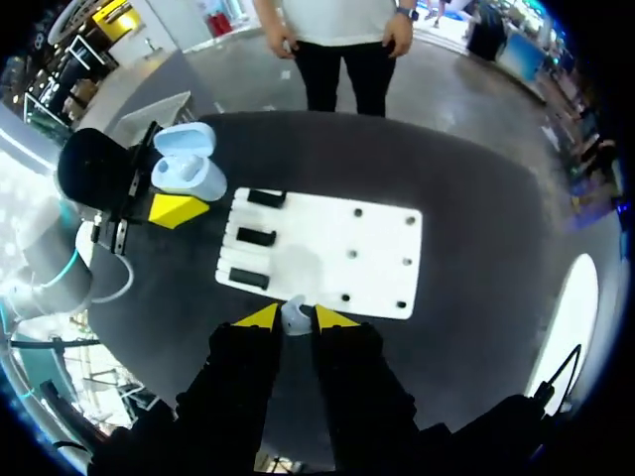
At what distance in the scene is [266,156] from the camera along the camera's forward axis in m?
0.349

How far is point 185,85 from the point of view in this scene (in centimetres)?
81.6

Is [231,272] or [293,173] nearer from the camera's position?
[231,272]

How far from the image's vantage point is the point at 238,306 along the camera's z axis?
0.970ft

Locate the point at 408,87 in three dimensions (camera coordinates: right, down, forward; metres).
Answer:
(0.799, -1.112, 1.198)

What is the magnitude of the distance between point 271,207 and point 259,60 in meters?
2.128

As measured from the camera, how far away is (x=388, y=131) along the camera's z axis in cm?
32.8

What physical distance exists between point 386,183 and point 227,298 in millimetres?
305

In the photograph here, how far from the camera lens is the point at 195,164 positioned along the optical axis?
11.0 centimetres

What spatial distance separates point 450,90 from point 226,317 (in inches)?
80.47

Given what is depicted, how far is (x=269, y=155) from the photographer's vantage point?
348mm

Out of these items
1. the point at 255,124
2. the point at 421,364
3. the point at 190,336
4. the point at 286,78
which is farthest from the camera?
the point at 286,78

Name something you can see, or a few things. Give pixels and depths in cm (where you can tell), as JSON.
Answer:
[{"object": "small white earbud", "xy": [295, 317]}, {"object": "white board", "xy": [327, 253], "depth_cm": 29.0}]

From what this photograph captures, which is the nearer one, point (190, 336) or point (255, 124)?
point (190, 336)

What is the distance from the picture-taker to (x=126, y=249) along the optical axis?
35.4 cm

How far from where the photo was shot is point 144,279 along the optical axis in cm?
33.1

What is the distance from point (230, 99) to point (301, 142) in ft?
5.208

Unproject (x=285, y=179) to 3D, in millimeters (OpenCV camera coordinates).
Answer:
(-32, -83, 332)
